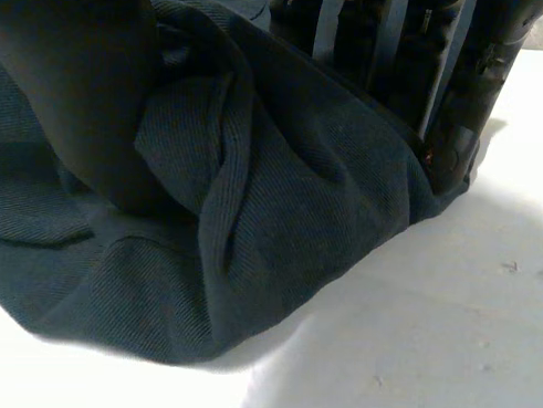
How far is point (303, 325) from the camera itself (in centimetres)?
9.7

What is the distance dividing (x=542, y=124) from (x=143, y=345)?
22.9 centimetres

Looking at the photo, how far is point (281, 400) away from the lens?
3.19 inches

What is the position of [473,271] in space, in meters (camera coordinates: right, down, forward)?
(0.054, 0.018, 0.112)

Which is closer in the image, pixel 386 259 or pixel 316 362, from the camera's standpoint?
pixel 316 362

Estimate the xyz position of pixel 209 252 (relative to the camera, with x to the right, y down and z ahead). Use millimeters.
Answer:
(-11, 8, 77)

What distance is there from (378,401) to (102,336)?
0.176 ft

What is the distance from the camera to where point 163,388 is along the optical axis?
85mm

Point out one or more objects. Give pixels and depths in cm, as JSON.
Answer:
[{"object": "cloth", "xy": [223, 186], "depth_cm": 7.7}]

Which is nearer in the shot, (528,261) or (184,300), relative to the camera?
(184,300)

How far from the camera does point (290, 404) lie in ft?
0.263

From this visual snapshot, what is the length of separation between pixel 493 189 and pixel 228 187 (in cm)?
11.8

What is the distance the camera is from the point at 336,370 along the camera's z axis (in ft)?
0.280

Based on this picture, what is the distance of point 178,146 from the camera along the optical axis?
0.078 m

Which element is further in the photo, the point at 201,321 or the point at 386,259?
the point at 386,259

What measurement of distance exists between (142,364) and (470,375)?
64mm

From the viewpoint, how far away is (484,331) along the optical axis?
93 mm

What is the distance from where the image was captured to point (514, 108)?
0.250 m
